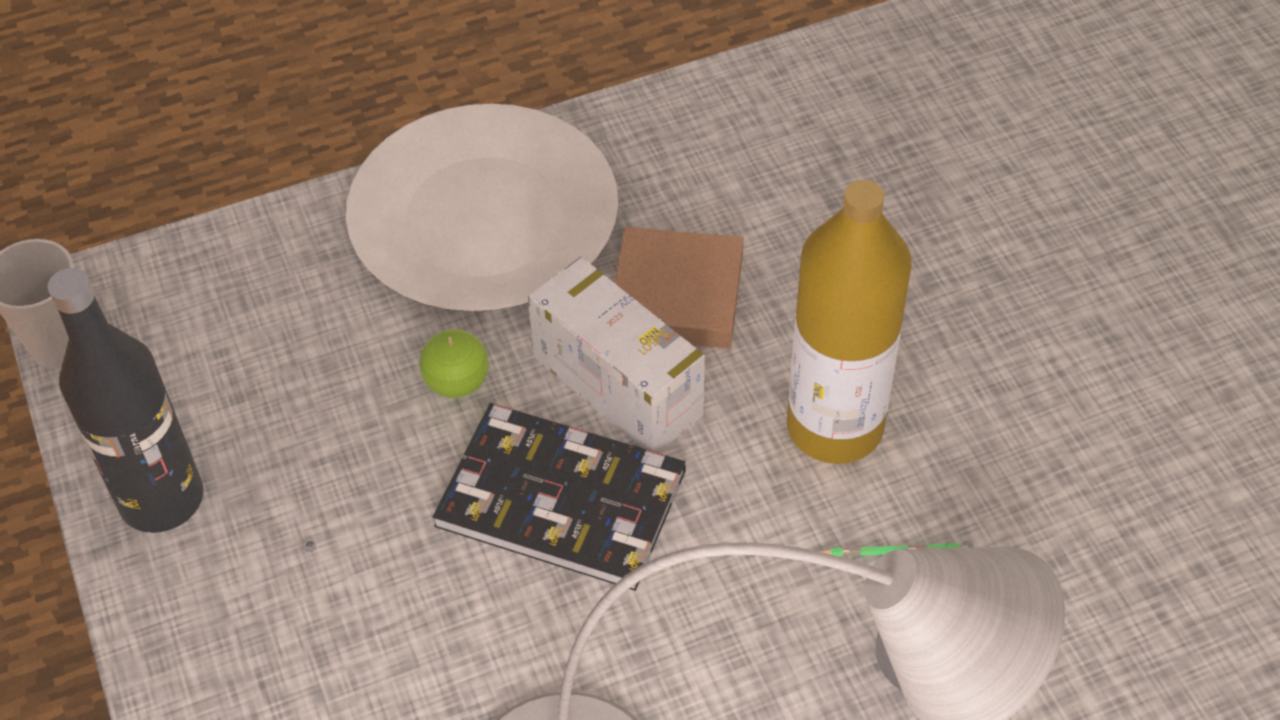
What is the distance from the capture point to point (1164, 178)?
1803 mm

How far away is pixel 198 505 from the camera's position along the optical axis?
62.81 inches

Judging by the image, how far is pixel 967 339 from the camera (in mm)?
1691

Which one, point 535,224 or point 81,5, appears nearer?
point 535,224

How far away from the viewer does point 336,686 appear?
1494mm

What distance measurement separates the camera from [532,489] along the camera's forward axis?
5.194 ft

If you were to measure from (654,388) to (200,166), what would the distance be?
4.461 feet

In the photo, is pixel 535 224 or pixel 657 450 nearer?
pixel 657 450

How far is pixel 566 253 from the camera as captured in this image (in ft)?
5.722

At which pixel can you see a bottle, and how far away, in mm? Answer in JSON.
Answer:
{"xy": [847, 329], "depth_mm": 1453}

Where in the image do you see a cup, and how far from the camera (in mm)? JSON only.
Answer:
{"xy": [30, 287], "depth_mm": 1673}

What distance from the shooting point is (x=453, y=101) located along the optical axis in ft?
9.073

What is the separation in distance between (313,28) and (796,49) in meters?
1.180

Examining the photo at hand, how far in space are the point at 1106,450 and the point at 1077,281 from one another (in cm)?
19.1

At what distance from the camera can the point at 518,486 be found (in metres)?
1.585

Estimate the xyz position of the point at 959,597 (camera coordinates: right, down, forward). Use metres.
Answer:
(0.192, 0.143, 1.096)

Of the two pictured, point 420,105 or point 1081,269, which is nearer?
point 1081,269

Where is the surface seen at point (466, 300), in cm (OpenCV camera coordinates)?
(-16.2, -5.6, 170.4)

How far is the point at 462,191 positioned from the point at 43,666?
87.8 cm
